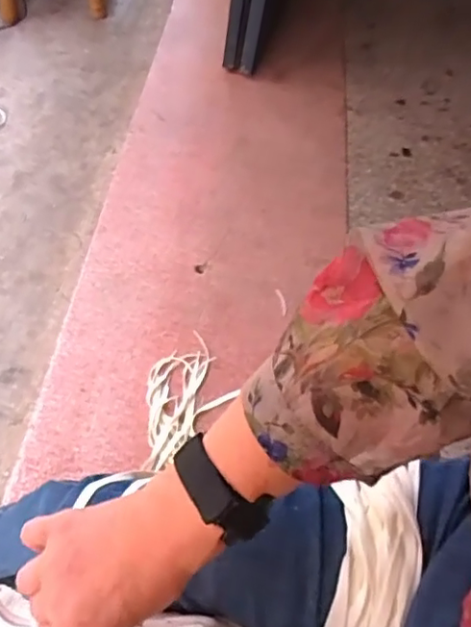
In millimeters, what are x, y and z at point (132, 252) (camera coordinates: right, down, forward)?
(-203, -121, 1091)

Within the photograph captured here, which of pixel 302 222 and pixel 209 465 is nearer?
pixel 209 465

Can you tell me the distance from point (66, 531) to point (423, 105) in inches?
57.06

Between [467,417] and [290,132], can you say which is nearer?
[467,417]

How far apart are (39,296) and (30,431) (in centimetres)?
25.6

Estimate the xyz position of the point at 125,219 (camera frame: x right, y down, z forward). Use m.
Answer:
(-0.225, -0.192, 1.128)

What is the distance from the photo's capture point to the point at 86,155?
4.173ft

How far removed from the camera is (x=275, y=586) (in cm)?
40.9

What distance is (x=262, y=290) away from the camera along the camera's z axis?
1091 mm

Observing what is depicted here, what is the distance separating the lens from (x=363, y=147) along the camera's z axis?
53.78 inches

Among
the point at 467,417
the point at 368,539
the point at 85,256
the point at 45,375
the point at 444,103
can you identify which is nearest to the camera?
the point at 467,417

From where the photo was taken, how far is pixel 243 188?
47.65 inches

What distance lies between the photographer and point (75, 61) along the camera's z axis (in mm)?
1429

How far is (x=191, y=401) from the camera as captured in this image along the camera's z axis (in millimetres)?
951

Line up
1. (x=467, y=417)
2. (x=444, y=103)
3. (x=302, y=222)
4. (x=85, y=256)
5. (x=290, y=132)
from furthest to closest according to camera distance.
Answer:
(x=444, y=103)
(x=290, y=132)
(x=302, y=222)
(x=85, y=256)
(x=467, y=417)

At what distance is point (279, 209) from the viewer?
119.3 cm

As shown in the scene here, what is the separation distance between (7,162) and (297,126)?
694 millimetres

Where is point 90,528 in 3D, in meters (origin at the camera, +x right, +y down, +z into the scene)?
(-0.086, 0.125, 0.347)

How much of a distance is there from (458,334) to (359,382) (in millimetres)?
55

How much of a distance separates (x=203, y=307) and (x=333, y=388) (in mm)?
756

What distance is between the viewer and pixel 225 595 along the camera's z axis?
0.417 meters

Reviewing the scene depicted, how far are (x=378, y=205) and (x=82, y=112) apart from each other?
2.416ft
